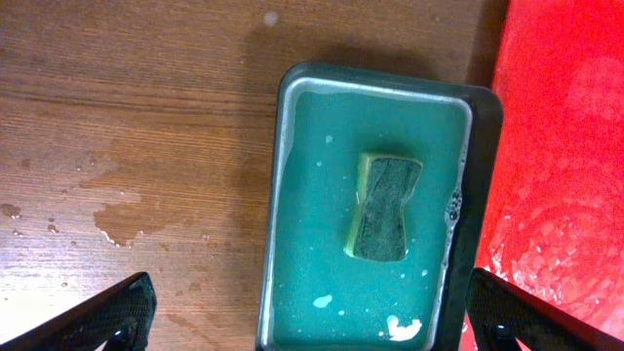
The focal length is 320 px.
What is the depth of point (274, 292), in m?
0.292
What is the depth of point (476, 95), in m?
0.267
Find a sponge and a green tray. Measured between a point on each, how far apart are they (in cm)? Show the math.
Sponge: at (383, 207), depth ≈ 28.1 cm
Green tray: at (312, 327), depth ≈ 30.2 cm
Difference in the image plane ≈ 13.3 cm
Depth difference = 30.2 - 28.1 = 2.1 cm
Distance = √(difference in the image plane² + depth difference²) = √(13.3² + 2.1²) = 13.5 cm
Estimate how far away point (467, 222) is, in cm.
29.4
